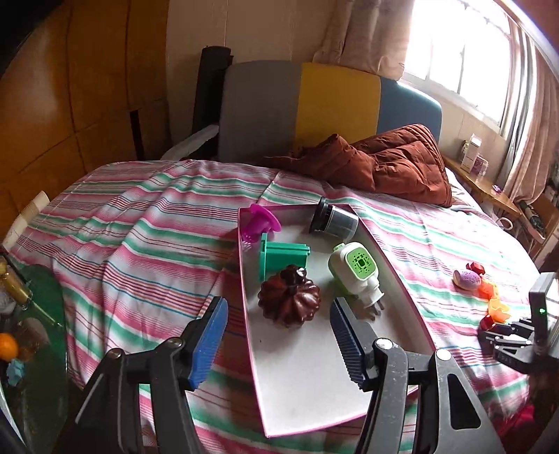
### What's the z-distance of the surface at 121,344 from the camera?
approximately 17.7 cm

### What's the z-distance of the surface at 422,154 from the camera?
approximately 51.0 cm

### What's the z-distance of the surface at 277,161 from the camera?
approximately 50.4 cm

### What's the z-distance of the surface at 213,190 from the camera?
approximately 42.1 cm

### What's the z-distance of the surface at 434,133 from the camera?
approximately 76.5 cm

### What's the z-distance of the surface at 456,214 from the camera?
approximately 46.5 cm

### What's the camera's distance to the surface at 136,346?
approximately 18.1 cm

### Compute the norm of the vector from the surface at 136,346 to the surface at 277,161.
approximately 47.9 cm

